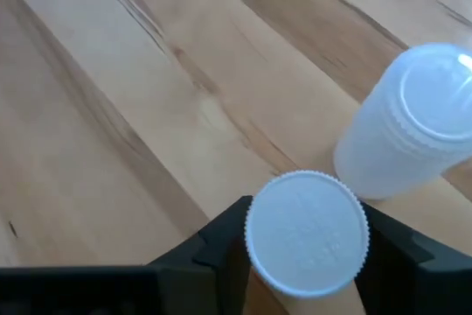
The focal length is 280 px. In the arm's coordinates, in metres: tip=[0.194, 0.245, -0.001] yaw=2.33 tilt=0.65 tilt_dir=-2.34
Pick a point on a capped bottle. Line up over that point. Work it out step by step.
Capped bottle: pixel (307, 229)
Where the gripper would land: (302, 205)
Gap right in the image ≈ -0.002 m
Gap up in the image ≈ -0.011 m
Image right, in the arm's axes = (cos(yaw), sin(yaw)) = (cos(2.33), sin(2.33)) = (-0.688, 0.725)
Image up, in the arm's axes = (-sin(yaw), cos(yaw)) = (-0.725, -0.688)
Move = gap right × image right + gap up × image up = -0.002 × (-0.688, 0.725) + (-0.011) × (-0.725, -0.688) = (0.009, 0.006) m
Goal = tip + move = (0.194, 0.245) + (0.009, 0.006) = (0.203, 0.251) m
Distance to move = √(0.009² + 0.006²) = 0.011 m
Lined up to begin with (within 0.02 m)? 0.011 < 0.02, so yes
